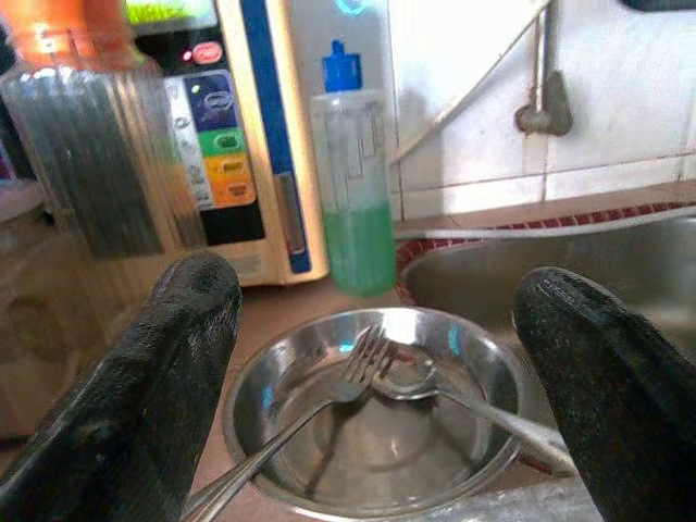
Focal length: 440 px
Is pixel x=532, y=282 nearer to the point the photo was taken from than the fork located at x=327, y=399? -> Yep
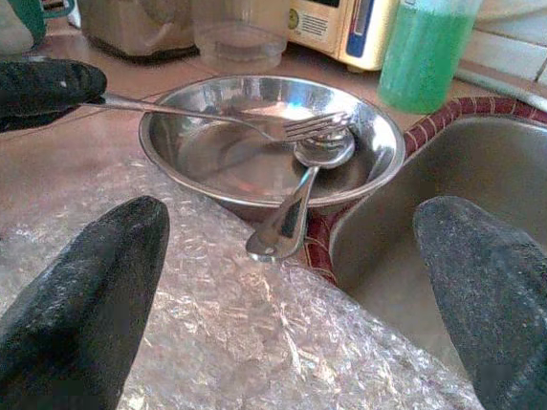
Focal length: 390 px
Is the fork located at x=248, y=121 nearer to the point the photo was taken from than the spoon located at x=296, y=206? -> Nope
